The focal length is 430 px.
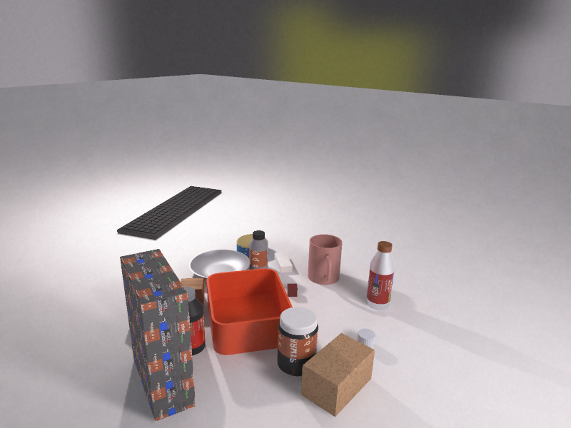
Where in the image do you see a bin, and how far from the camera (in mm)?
[243, 305], 940 mm

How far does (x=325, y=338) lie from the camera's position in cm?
84.8

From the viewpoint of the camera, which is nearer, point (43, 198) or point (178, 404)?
point (178, 404)

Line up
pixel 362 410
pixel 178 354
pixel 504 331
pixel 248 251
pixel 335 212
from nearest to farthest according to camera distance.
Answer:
pixel 178 354 → pixel 362 410 → pixel 504 331 → pixel 248 251 → pixel 335 212

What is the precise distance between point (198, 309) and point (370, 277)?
1.236 feet

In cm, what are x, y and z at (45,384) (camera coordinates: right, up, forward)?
(-40.0, -28.4, 72.1)

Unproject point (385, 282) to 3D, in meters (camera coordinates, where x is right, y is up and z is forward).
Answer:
(0.211, -0.144, 0.916)

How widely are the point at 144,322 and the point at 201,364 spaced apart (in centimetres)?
22.5

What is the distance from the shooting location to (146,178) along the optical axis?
1.763 m

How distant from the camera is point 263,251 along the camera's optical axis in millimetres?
1061

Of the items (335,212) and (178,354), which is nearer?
(178,354)

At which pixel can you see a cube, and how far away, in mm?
(292, 290), 976 mm

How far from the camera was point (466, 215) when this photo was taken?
1.476 metres

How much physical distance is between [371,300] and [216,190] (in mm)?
836

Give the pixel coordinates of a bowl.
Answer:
[218,262]

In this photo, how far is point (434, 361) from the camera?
2.609 feet

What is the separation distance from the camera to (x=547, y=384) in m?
0.749

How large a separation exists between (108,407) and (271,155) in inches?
63.13

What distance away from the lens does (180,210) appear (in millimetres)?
1409

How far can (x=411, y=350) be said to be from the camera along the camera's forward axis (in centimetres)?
82.1

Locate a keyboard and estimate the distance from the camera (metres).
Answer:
(169, 213), 1.379 metres
